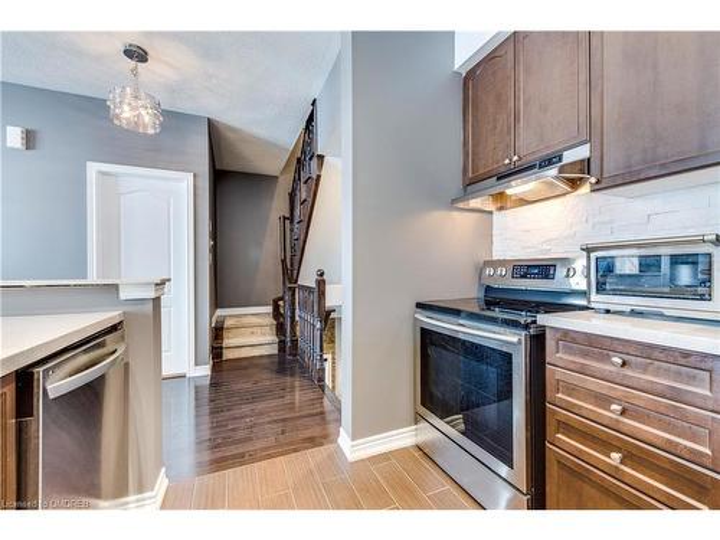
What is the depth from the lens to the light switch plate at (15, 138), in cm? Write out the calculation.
Opposite edges: (17, 126), (17, 149)
Physical span parallel to the image plane ≈ 20.0 cm
Span in the image = 149 − 126 = 23 px
Focal length ≈ 300 px
Depth = focal length × physical span / span in the image = 300 × 20.0 / 23 = 260.9 cm
